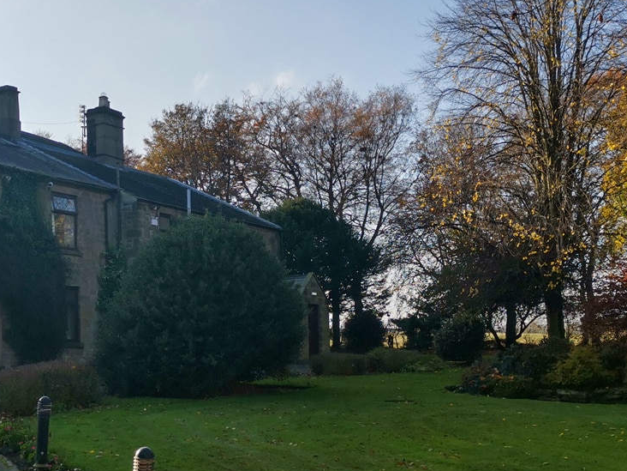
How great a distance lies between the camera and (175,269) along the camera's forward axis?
1903cm

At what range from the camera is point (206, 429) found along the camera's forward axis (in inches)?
530

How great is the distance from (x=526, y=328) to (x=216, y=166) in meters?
20.2

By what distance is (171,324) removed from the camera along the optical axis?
1876cm

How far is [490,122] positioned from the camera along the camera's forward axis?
25347 mm

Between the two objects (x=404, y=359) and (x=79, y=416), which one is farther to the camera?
(x=404, y=359)

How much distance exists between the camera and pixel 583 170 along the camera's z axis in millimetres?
24524

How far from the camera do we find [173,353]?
731 inches

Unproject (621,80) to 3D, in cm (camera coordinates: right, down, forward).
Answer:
(567, -287, 1599)

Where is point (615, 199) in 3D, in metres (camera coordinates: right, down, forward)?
(8.31, -0.99, 23.81)

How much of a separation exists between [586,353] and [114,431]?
1184cm

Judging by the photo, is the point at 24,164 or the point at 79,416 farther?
the point at 24,164

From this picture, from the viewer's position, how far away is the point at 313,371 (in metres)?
30.0

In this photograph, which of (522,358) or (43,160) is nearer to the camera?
(522,358)

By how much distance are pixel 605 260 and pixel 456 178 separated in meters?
5.46

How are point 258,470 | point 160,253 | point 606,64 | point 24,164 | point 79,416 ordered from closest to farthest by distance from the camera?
point 258,470
point 79,416
point 160,253
point 606,64
point 24,164

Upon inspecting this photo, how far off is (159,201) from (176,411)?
55.6ft

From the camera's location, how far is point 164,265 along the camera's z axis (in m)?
19.3

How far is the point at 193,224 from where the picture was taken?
20.0 meters

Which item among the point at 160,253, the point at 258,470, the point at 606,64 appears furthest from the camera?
the point at 606,64

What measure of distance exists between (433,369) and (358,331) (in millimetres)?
11539

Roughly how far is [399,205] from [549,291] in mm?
14849

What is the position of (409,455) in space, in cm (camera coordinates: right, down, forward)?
(128, 294, 1123)
